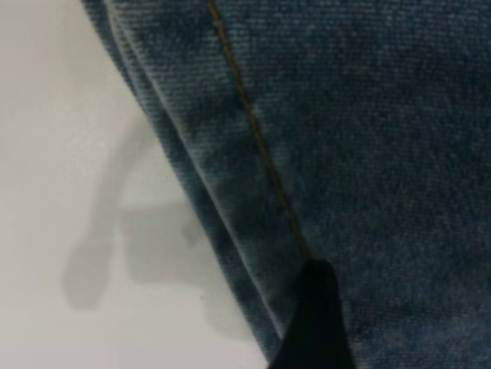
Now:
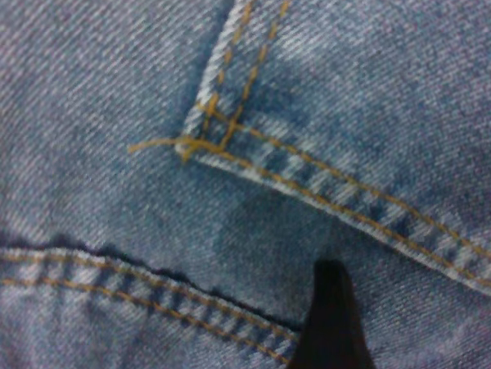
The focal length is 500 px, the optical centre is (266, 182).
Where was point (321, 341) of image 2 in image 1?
on the gripper
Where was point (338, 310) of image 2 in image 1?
on the gripper
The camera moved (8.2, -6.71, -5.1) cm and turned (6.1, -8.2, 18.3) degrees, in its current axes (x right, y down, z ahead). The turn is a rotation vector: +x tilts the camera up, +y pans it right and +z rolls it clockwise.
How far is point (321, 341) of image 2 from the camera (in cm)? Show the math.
Match in image 1: it moves with the camera, so can't triangulate
Depth by eye ≈ 9.0 cm
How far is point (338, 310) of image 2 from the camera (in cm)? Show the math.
Match in image 1: it moves with the camera, so can't triangulate
Depth by eye ≈ 10.0 cm
